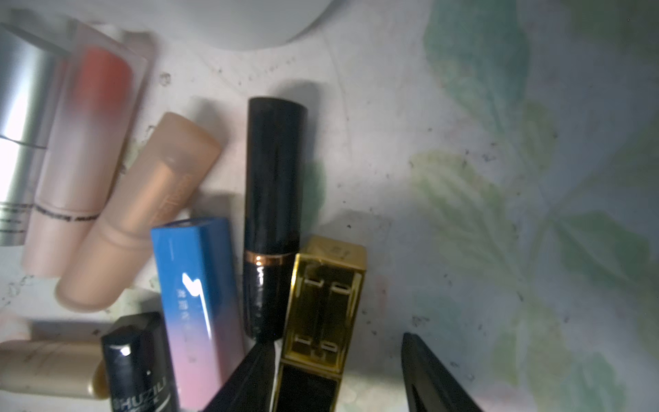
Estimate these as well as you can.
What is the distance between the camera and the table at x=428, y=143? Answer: 8.6 centimeters, roughly.
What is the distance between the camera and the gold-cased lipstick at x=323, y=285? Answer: 7.9 centimeters, roughly.
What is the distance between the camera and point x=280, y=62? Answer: 8.7 centimeters, roughly.
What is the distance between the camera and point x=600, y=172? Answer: 8.1 centimeters, roughly.
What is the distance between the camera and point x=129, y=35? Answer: 9.1 centimeters, roughly.
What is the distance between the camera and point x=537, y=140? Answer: 8.2 centimeters, roughly.
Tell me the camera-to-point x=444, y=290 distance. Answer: Roughly 9.3 centimeters from the viewpoint.
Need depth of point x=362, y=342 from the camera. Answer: I'd say 10.0 centimeters.
